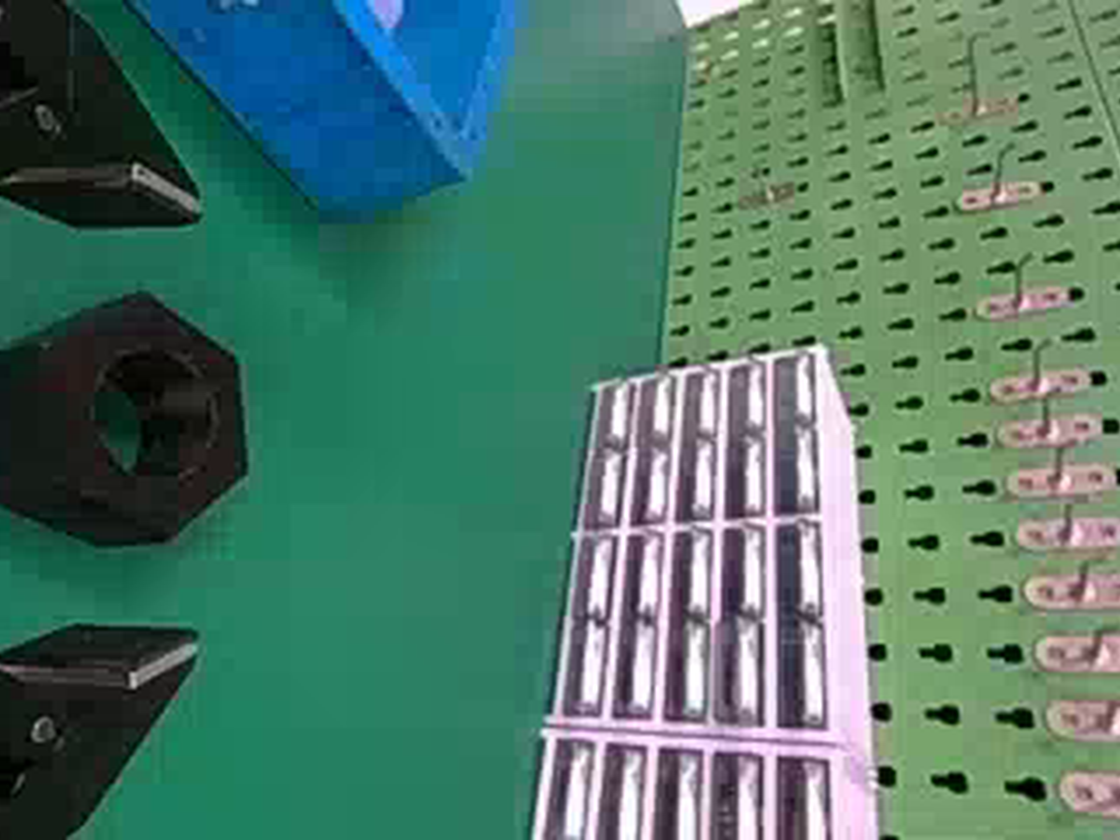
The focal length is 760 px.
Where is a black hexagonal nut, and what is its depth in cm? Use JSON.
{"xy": [50, 418], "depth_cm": 25.3}
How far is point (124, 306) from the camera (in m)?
0.28
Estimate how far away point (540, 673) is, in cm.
61.0
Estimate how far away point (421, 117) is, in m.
0.38
